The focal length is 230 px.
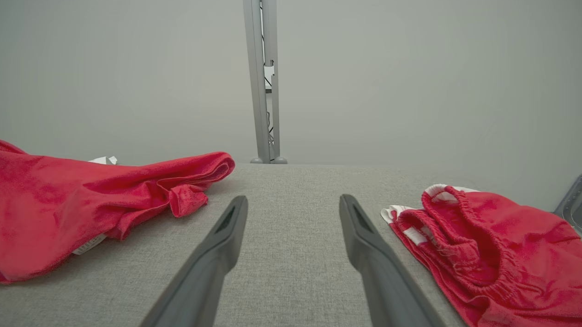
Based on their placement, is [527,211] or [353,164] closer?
[527,211]

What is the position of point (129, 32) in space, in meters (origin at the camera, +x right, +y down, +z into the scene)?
(-0.389, -0.316, 0.557)

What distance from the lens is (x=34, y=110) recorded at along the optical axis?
0.649 m

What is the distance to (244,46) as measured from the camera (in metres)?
0.566

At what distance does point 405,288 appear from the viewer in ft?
0.193

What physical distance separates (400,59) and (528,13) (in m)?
0.292

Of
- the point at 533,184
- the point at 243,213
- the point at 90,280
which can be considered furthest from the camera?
the point at 533,184

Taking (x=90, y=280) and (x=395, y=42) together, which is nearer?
(x=90, y=280)

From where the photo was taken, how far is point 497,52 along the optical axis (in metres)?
0.542

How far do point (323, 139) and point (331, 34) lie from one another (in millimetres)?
260

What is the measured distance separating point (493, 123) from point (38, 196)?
94.3 cm

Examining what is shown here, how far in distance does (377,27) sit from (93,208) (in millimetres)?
614

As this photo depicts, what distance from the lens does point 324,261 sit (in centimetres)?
19.6

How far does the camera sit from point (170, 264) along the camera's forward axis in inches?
7.44

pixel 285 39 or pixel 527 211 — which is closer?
pixel 527 211

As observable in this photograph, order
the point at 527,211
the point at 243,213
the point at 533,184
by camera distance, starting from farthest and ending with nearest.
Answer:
the point at 533,184
the point at 527,211
the point at 243,213

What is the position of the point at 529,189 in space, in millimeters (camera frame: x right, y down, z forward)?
(766, 83, 700)

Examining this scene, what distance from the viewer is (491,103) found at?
59.3 centimetres

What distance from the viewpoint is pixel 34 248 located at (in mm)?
195

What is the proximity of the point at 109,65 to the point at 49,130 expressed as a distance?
12.80 inches

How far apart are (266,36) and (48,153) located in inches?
30.98

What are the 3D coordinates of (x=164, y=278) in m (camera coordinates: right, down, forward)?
(-0.104, 0.094, 0.177)

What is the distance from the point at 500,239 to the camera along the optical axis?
0.166 meters
